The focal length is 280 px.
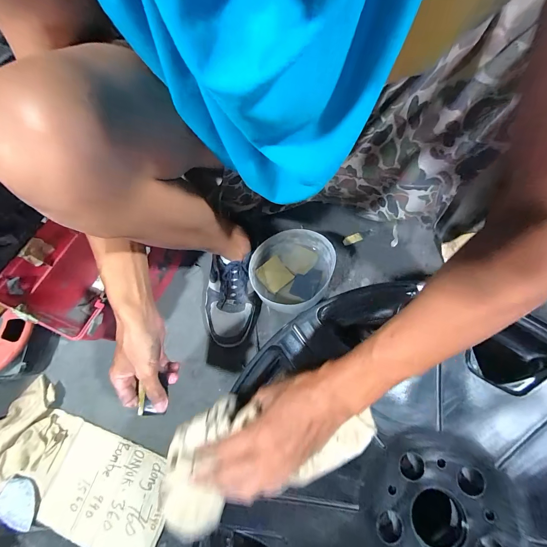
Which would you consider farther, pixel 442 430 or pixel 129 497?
pixel 129 497

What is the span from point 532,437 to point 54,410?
780 millimetres

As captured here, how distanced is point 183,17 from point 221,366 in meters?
0.552

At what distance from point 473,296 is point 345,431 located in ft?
0.658

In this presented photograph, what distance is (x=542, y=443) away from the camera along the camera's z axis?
0.330 metres

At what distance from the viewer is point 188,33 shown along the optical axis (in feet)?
0.444

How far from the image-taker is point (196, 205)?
33.5 centimetres

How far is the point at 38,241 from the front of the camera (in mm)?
510

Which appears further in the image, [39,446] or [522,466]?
[39,446]

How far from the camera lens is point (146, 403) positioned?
0.384 meters

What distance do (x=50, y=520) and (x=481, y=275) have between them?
0.764 metres

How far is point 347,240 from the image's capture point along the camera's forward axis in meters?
0.670

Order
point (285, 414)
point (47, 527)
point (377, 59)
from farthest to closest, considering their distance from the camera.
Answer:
point (47, 527) > point (285, 414) > point (377, 59)

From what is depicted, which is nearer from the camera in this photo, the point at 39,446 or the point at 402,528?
the point at 402,528

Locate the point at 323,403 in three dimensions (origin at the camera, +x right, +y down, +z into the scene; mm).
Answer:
(48, 123, 267)

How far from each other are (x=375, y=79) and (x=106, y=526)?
0.740 m

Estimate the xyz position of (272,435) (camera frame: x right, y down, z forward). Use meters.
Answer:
(-0.001, 0.148, 0.256)

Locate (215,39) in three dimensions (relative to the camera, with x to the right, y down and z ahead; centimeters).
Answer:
(-3.0, -12.0, 14.5)

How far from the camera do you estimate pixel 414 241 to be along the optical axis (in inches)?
26.16

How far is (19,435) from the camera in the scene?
0.522 m

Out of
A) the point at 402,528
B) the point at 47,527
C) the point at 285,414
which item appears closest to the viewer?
the point at 285,414

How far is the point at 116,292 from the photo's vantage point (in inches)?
13.61

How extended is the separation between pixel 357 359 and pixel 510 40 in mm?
327
